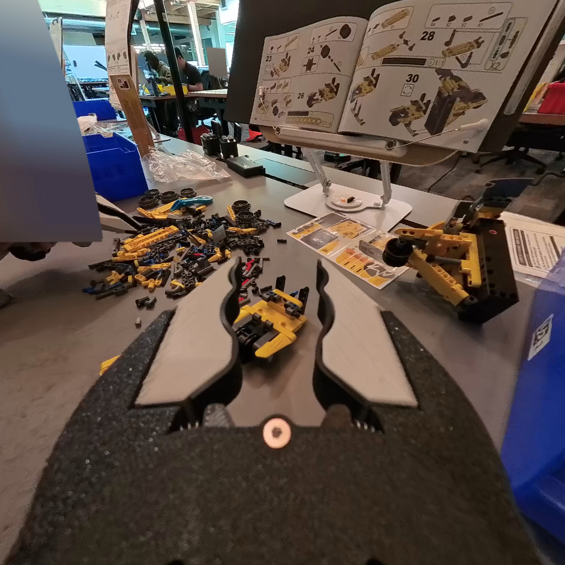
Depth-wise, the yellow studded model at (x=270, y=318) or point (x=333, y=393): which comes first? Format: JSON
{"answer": "point (x=333, y=393)"}
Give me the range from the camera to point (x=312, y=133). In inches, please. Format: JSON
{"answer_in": 14.1}
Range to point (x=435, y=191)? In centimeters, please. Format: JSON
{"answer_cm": 236.3}
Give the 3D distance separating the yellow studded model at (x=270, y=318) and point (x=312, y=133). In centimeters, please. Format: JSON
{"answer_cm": 28.9}
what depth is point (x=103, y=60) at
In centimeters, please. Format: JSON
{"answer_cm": 433.2}
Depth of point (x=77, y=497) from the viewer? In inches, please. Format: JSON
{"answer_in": 1.8}
